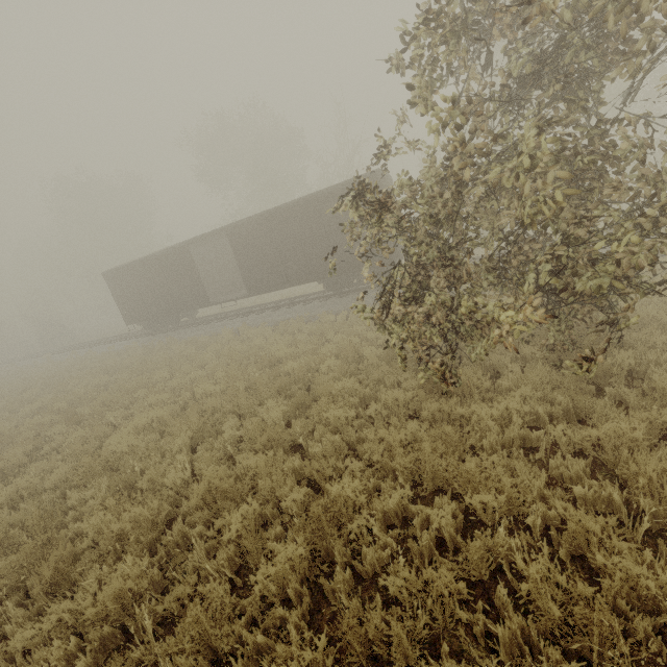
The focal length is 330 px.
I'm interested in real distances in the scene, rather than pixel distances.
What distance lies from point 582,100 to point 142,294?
73.2ft

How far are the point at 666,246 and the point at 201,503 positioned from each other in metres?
7.40

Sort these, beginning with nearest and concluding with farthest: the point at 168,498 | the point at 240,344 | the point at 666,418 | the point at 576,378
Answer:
1. the point at 666,418
2. the point at 576,378
3. the point at 168,498
4. the point at 240,344

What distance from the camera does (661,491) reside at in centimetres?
316

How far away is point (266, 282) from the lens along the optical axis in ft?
55.2

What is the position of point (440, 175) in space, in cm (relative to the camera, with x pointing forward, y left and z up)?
(546, -175, 258)

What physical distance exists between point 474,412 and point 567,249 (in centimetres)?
271

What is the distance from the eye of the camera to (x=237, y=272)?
2161cm

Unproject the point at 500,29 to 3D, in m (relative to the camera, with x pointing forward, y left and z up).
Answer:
(5.32, -2.67, 4.84)

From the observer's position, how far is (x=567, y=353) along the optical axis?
21.0ft

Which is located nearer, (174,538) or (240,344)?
(174,538)

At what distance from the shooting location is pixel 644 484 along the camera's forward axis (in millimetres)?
3266

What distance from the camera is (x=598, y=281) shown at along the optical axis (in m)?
4.41

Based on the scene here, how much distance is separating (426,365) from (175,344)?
1619 centimetres

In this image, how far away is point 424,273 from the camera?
6133 mm

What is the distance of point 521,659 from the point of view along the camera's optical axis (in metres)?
2.68

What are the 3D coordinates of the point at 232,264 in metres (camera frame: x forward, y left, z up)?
(21.48, 6.48, 4.46)

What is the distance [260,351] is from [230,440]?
5.76 m

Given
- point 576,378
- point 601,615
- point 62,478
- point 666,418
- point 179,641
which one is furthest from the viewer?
point 62,478

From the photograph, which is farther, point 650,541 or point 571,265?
point 571,265

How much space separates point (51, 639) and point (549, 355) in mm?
8474

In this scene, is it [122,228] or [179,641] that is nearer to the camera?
[179,641]
